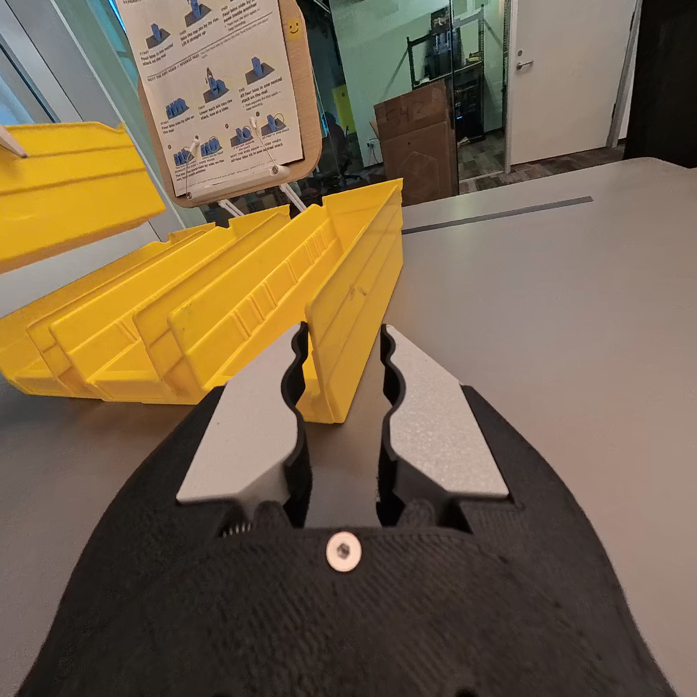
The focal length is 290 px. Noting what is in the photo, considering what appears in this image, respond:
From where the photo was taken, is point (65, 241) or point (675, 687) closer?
point (675, 687)

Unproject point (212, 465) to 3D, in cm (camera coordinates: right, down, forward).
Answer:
(-3.2, 2.8, 6.9)

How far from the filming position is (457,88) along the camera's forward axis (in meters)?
4.498

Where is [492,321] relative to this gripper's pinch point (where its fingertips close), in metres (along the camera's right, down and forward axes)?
(0.129, -0.010, 0.105)

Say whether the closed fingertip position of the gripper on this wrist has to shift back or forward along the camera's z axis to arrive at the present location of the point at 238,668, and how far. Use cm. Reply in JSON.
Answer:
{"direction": "back", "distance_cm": 11.4}

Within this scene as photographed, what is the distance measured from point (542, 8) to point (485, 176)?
1.321 meters

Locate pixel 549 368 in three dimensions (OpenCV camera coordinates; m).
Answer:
(0.139, 0.014, 0.203)

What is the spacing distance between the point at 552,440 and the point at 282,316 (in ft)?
0.749

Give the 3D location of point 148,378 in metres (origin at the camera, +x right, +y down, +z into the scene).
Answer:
(-0.159, 0.024, 0.232)

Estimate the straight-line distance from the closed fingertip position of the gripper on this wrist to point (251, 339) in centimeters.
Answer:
11.8

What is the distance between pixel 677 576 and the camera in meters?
0.112

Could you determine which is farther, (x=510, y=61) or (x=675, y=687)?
(x=510, y=61)

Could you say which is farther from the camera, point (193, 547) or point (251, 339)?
point (251, 339)

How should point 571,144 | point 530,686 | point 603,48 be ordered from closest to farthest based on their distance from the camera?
point 530,686 → point 603,48 → point 571,144

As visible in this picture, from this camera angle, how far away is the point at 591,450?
0.155 meters

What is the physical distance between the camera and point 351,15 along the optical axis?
489.4 cm

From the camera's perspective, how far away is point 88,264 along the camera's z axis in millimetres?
2678

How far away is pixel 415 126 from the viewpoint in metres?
2.295

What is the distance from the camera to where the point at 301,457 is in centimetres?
7.4

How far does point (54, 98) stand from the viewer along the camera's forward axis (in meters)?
2.502

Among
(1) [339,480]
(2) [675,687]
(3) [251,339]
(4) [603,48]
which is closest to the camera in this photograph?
(2) [675,687]

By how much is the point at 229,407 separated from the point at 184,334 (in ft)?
0.426

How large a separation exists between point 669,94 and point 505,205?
0.402 meters

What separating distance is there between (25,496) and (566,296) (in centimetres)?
48.4

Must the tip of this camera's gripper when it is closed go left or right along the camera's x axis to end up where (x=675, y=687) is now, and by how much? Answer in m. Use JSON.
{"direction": "right", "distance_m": 0.106}

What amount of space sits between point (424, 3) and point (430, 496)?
6.861 metres

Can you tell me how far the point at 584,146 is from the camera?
10.347 feet
